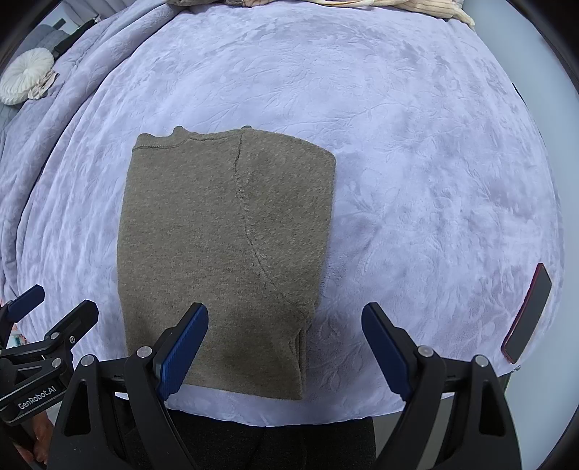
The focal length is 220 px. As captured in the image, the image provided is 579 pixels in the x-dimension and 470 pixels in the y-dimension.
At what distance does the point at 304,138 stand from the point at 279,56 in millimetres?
162

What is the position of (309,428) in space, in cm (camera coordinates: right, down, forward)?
(3.4, 24.2, 21.9)

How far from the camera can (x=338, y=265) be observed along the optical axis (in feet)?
0.695

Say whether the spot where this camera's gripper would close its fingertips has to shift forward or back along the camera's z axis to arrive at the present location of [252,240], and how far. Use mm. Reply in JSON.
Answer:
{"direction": "forward", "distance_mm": 60}

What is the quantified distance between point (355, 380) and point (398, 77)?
413 mm

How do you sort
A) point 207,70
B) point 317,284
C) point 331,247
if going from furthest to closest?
point 207,70 → point 331,247 → point 317,284

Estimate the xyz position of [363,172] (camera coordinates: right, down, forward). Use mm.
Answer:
(86, -80, 221)

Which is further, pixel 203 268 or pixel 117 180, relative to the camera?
pixel 117 180

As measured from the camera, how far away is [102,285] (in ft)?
0.795

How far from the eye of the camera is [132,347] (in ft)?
0.611

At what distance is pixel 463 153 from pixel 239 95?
12.76 inches

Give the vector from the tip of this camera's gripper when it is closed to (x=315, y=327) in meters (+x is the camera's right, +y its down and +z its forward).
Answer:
(0.030, 0.044, 0.080)

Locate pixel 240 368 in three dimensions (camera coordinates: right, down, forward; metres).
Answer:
(-0.040, 0.116, 0.184)

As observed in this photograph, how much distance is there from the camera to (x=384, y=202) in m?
0.214

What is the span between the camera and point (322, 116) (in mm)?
235

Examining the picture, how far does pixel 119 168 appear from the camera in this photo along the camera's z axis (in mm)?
262

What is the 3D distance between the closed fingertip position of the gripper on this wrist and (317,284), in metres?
0.064

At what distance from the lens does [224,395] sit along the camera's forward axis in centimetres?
22.0

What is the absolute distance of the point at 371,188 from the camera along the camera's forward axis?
218mm

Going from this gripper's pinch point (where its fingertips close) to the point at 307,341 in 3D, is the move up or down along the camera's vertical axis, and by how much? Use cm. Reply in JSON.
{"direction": "down", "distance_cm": 6.0}

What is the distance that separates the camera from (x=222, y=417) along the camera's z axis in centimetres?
22.1

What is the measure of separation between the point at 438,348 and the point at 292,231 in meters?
0.215

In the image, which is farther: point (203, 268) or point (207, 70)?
point (207, 70)

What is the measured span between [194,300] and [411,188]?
25.2cm

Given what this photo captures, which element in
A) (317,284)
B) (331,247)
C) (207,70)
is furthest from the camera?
(207,70)

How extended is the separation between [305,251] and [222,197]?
0.091m

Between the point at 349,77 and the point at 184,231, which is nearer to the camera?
the point at 184,231
